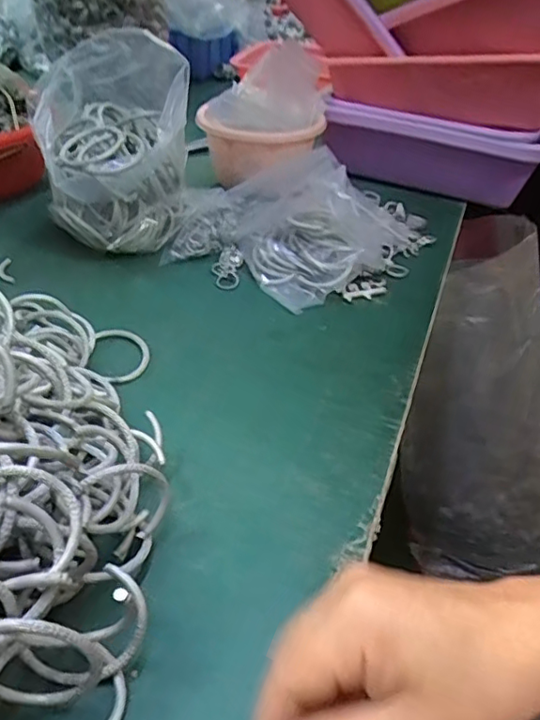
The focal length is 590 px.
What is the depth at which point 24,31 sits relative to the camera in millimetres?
1044

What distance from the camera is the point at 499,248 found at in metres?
1.051

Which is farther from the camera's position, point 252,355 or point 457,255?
point 457,255

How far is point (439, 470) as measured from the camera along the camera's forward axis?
1.056 m

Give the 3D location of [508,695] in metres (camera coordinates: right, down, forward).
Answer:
(0.083, 0.116, 0.204)

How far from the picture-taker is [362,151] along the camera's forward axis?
0.742m

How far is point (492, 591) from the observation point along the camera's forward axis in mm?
242

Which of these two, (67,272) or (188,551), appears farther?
(67,272)

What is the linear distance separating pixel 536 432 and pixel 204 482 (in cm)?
82.3

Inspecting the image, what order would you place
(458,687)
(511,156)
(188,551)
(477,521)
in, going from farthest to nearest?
(477,521) → (511,156) → (188,551) → (458,687)

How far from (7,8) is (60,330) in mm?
899

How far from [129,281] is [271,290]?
13.8cm

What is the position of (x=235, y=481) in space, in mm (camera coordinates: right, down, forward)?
(-23, 79, 381)

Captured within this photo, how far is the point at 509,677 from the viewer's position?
8.12 inches

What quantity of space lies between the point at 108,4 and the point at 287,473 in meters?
0.768

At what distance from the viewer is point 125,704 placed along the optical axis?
0.271m

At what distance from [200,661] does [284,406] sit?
202 mm

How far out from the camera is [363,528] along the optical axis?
36.0 centimetres

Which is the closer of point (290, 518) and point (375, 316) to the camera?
point (290, 518)

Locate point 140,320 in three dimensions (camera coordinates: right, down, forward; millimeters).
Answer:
(-112, -34, 507)

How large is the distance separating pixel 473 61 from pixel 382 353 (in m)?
0.327

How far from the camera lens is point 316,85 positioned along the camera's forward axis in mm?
716

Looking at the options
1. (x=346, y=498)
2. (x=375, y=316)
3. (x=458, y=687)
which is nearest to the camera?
(x=458, y=687)
